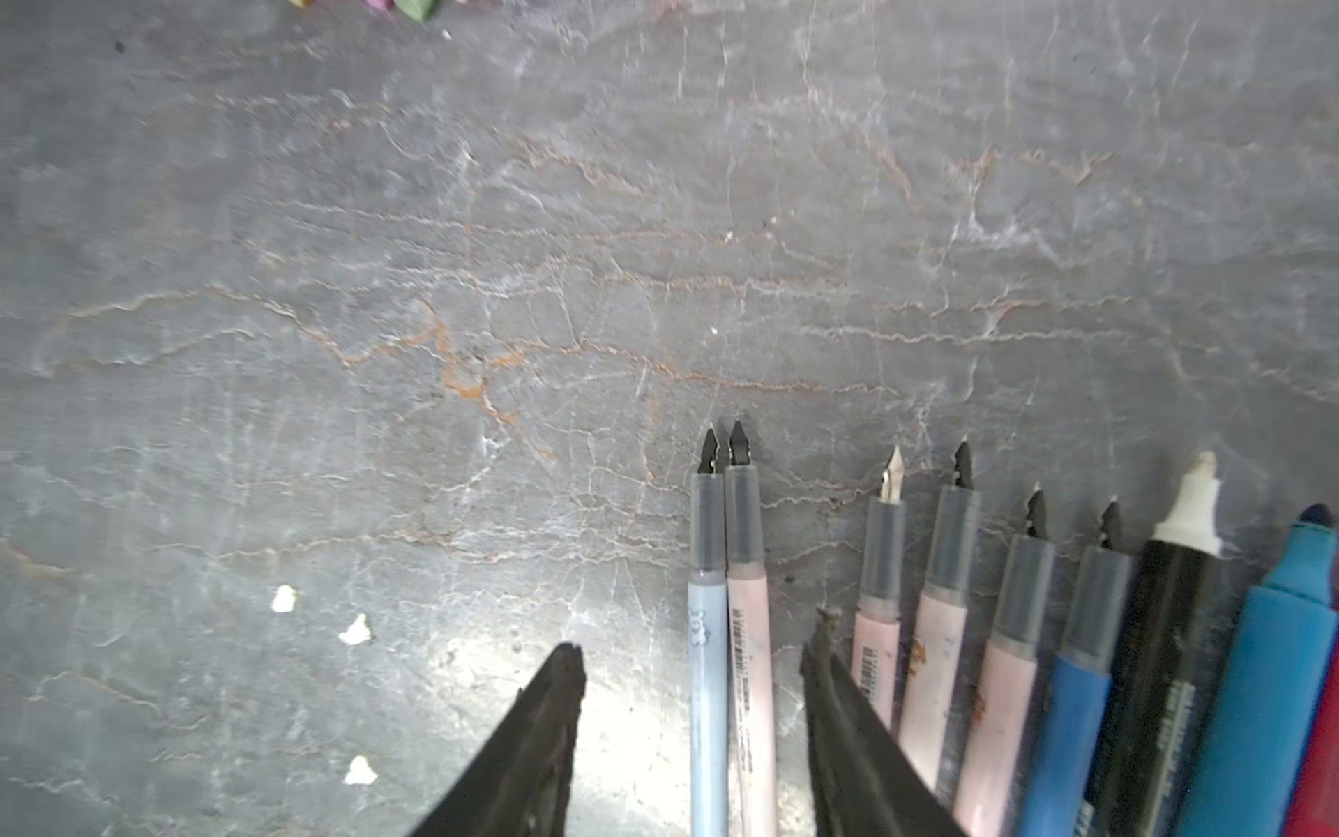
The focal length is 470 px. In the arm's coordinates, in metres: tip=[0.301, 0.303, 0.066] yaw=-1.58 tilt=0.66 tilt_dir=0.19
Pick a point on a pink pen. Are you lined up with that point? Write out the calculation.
Pink pen: at (750, 653)
Going straight down, the gripper lands at: (705, 611)
Offset right in the image: about 0.013 m
Offset up in the image: about -0.012 m
Image right, in the arm's axes = (cos(yaw), sin(yaw)) = (cos(-1.58), sin(-1.58)) = (-0.009, -1.000)
Image up, in the arm's axes = (-sin(yaw), cos(yaw)) = (1.000, -0.009)
Move = offset right * image right + offset up * image up = 0.013 * (-0.009, -1.000) + (-0.012) * (1.000, -0.009) = (-0.012, -0.013) m
Goal = tip + move = (0.301, 0.303) + (-0.012, -0.013) = (0.289, 0.290) m
Distance to move = sqrt((-0.012)^2 + (-0.013)^2) = 0.018 m
Lined up (within 0.02 m)? 0.018 < 0.02, so yes
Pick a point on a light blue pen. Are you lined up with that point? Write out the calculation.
Light blue pen: at (706, 689)
Going straight down, the gripper lands at: (705, 611)
Offset right in the image: about 0.000 m
Offset up in the image: about -0.021 m
Image right, in the arm's axes = (cos(yaw), sin(yaw)) = (cos(-1.58), sin(-1.58)) = (-0.009, -1.000)
Image up, in the arm's axes = (-sin(yaw), cos(yaw)) = (1.000, -0.009)
Move = offset right * image right + offset up * image up = 0.000 * (-0.009, -1.000) + (-0.021) * (1.000, -0.009) = (-0.021, 0.000) m
Goal = tip + move = (0.301, 0.303) + (-0.021, 0.000) = (0.280, 0.303) m
Distance to move = sqrt((-0.021)^2 + 0.000^2) = 0.021 m
Lined up (within 0.02 m)? 0.021 >= 0.02, so no
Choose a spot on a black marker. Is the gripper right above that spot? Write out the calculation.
Black marker: at (1160, 653)
Going straight down, the gripper lands at: (705, 611)
Offset right in the image: about 0.119 m
Offset up in the image: about -0.007 m
Image right, in the arm's axes = (cos(yaw), sin(yaw)) = (cos(-1.58), sin(-1.58)) = (-0.009, -1.000)
Image up, in the arm's axes = (-sin(yaw), cos(yaw)) = (1.000, -0.009)
Move = offset right * image right + offset up * image up = 0.119 * (-0.009, -1.000) + (-0.007) * (1.000, -0.009) = (-0.008, -0.119) m
Goal = tip + move = (0.301, 0.303) + (-0.008, -0.119) = (0.293, 0.184) m
Distance to move = sqrt((-0.008)^2 + (-0.119)^2) = 0.119 m
Lined up (within 0.02 m)? 0.119 >= 0.02, so no
